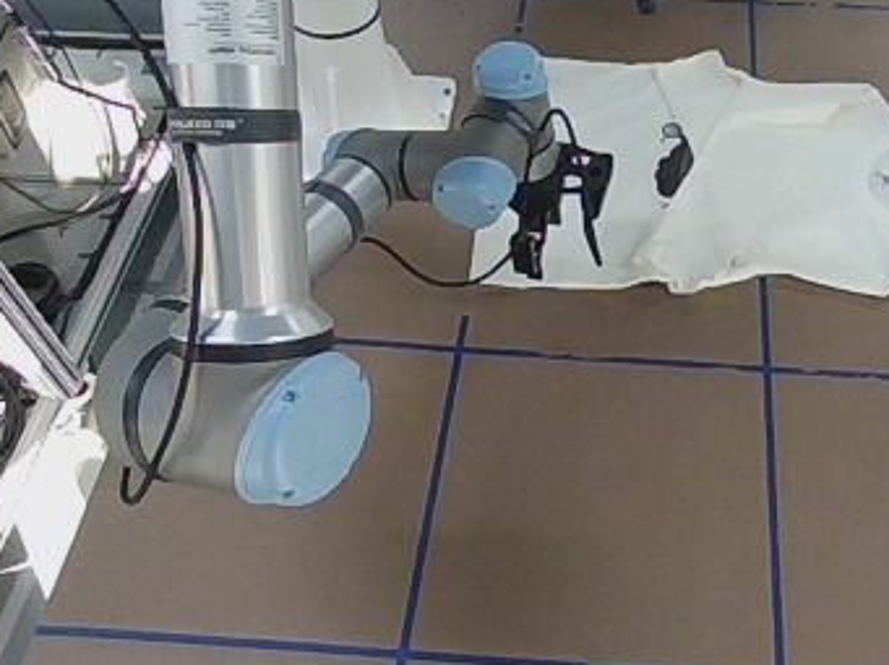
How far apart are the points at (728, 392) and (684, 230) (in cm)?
27.0
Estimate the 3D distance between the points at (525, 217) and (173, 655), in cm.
62.4
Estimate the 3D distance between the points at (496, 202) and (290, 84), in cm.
32.4
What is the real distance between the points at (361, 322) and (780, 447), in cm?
56.6
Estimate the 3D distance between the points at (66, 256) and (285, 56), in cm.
194.5
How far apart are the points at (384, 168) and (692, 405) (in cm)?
46.8
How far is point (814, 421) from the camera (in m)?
1.190
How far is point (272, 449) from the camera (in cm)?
66.3
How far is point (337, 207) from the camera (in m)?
0.941
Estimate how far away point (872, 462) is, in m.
1.154
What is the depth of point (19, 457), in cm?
195.3
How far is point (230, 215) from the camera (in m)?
0.658
